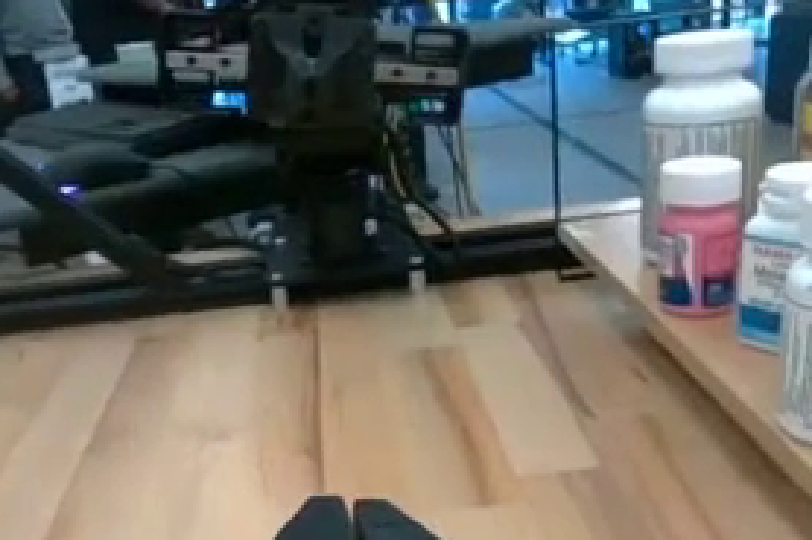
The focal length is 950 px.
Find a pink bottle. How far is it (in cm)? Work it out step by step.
Pixel: (699, 179)
Edges: (699, 156), (699, 316)
Size in the image = 316 - 156 = 160 px
Real size ~ 8.2 cm
Distance from the camera = focal length * real size / size in the image = 950 * 8.2 / 160 = 48.7 cm
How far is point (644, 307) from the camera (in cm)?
52.7
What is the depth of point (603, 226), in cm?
66.7
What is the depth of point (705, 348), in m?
0.461
